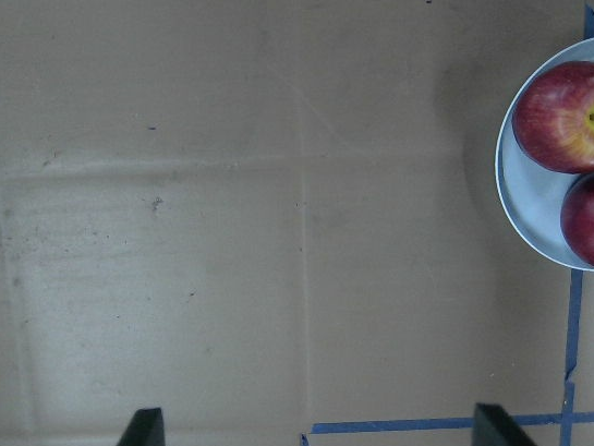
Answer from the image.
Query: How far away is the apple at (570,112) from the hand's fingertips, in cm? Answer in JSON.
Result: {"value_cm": 29.3}
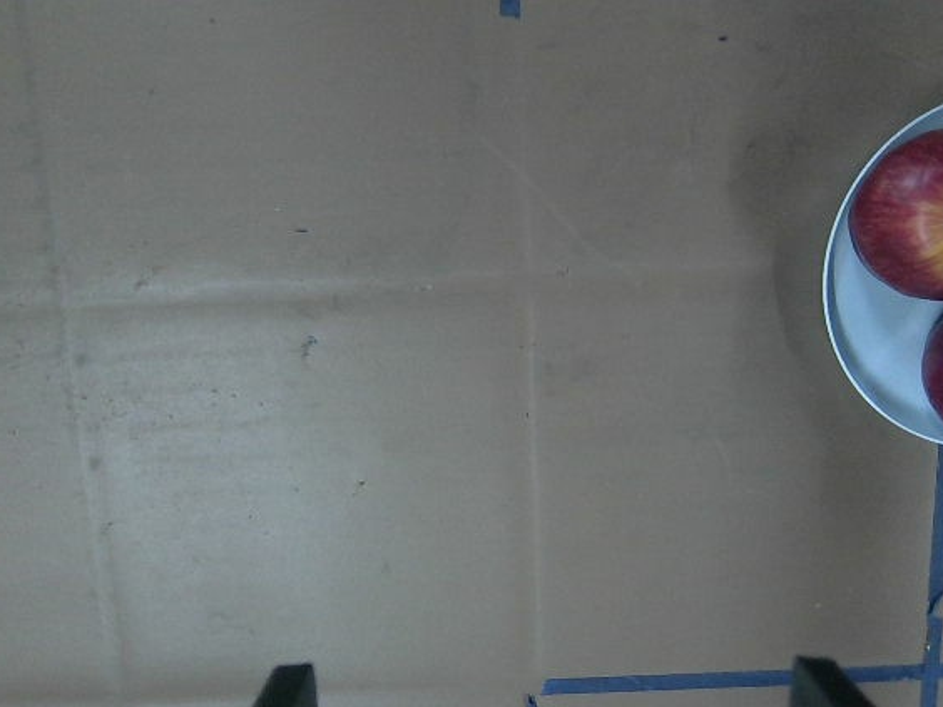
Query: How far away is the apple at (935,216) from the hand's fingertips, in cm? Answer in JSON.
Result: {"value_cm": 29.5}
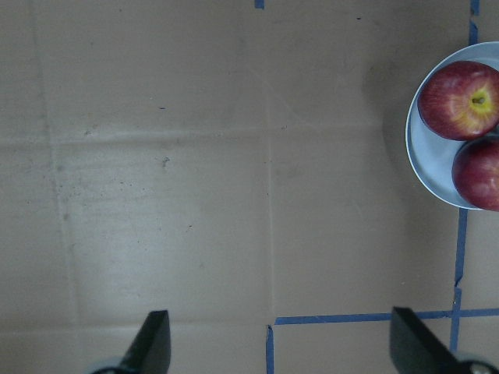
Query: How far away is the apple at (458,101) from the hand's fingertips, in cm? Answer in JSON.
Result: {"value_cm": 29.5}
